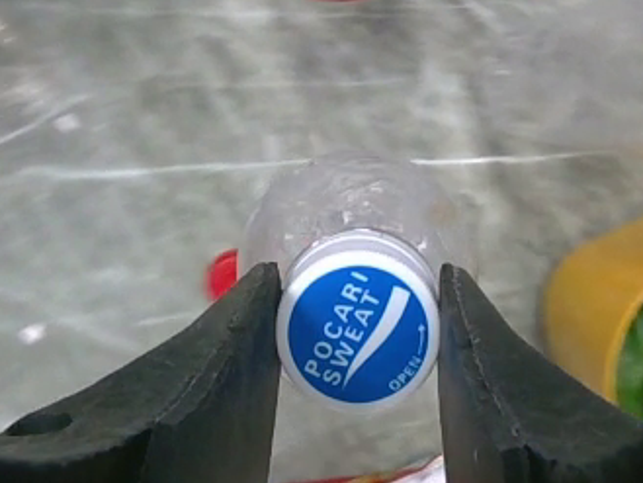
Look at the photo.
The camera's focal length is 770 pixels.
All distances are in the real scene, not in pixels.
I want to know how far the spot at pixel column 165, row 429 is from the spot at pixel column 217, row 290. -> distance from the spot at pixel column 165, row 429 to the spot at pixel column 217, row 290 is roughly 320 mm
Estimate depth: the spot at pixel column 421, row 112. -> From where the picture was taken, the spot at pixel column 421, row 112 is about 392 mm away.
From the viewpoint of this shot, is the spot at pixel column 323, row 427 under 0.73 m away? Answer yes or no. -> Yes
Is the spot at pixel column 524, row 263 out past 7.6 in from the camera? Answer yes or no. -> Yes
